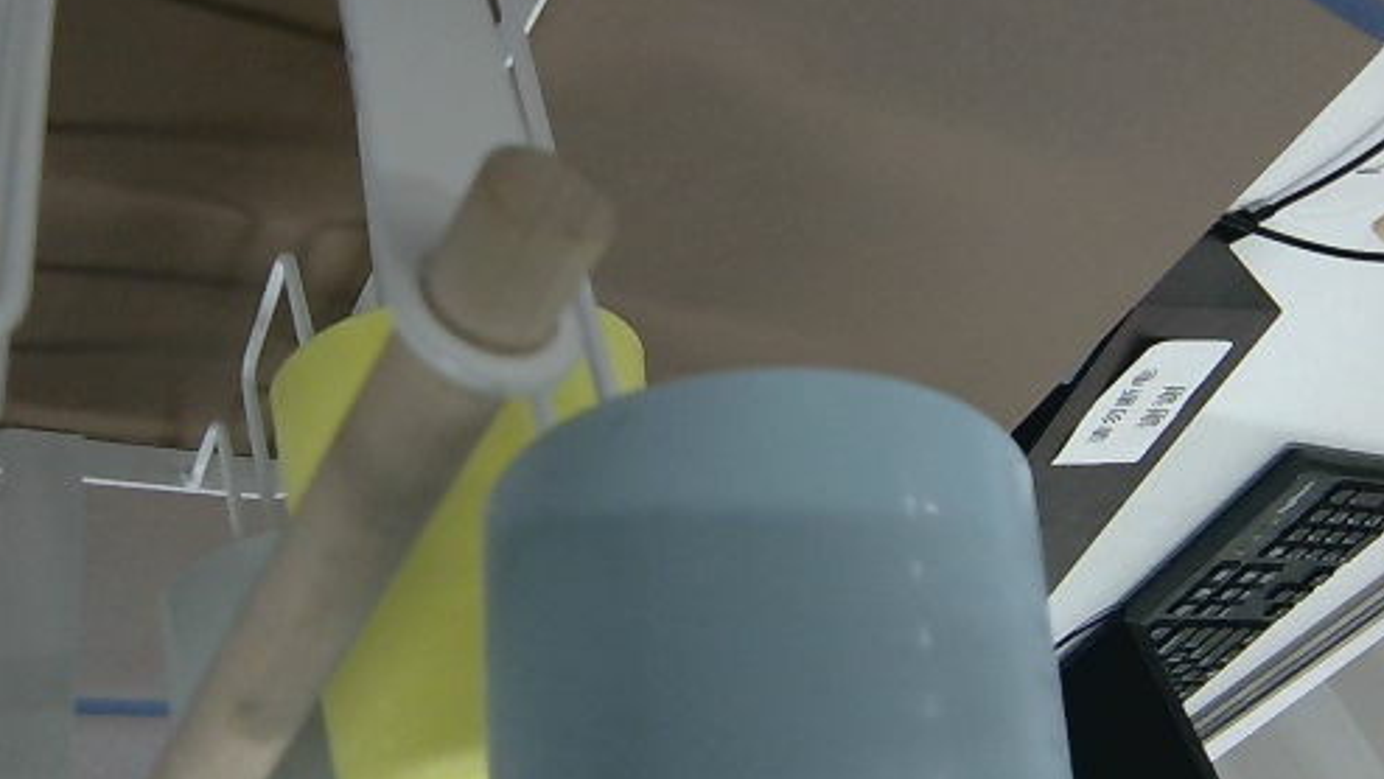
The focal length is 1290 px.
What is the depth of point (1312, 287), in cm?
65.4
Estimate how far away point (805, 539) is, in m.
0.117
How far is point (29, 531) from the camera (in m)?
0.330
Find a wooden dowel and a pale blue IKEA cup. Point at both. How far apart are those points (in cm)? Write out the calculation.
Wooden dowel: at (511, 262), depth: about 11.5 cm
Pale blue IKEA cup: at (777, 701), depth: about 11.2 cm
Offset across the image: about 4.5 cm
Depth offset = 11.5 - 11.2 = 0.3 cm
Straight-line distance = sqrt(offset across the image^2 + depth offset^2) = sqrt(4.5^2 + 0.3^2) = 4.5 cm
